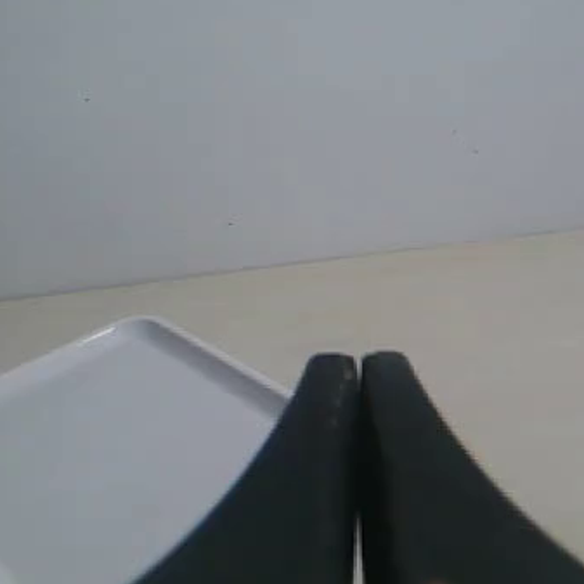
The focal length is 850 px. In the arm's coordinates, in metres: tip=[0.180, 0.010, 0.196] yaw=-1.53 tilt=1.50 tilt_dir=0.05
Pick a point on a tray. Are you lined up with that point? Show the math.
Tray: at (61, 463)
Spot straight below the gripper: below the picture
Error right in the picture ≈ -0.195 m
Error up in the picture ≈ 0.281 m
Picture right, in the arm's axes = (cos(yaw), sin(yaw)) = (cos(-1.53), sin(-1.53)) = (0.041, -0.999)
Picture up, in the arm's axes = (-sin(yaw), cos(yaw)) = (0.999, 0.041)
Move = error right × picture right + error up × picture up = -0.195 × (0.041, -0.999) + 0.281 × (0.999, 0.041) = (0.273, 0.206) m
Target = tip + move = (0.180, 0.010) + (0.273, 0.206) = (0.453, 0.216) m
Distance to move = √(0.273² + 0.206²) = 0.342 m
Lined up (within 0.02 m)? 0.342 ≥ 0.02, so no
